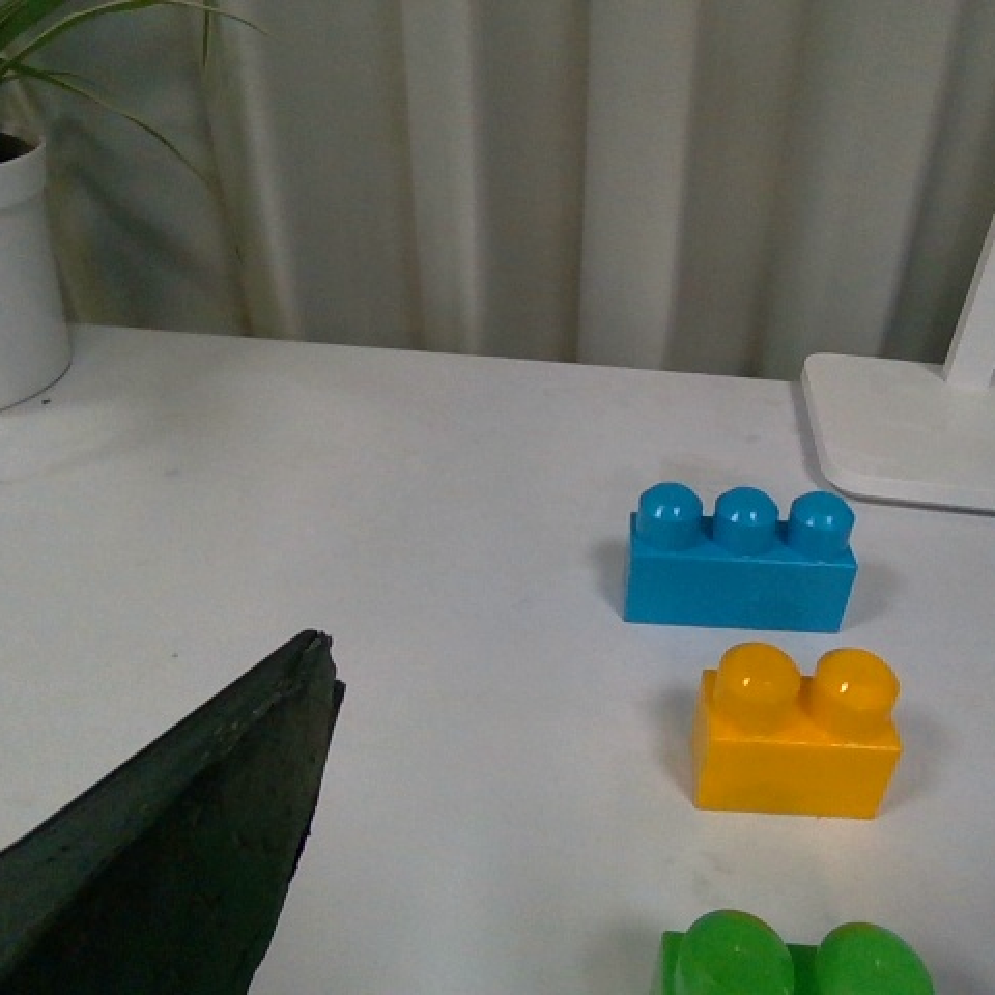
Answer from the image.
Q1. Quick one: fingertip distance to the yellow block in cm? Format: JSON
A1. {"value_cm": 19.2}

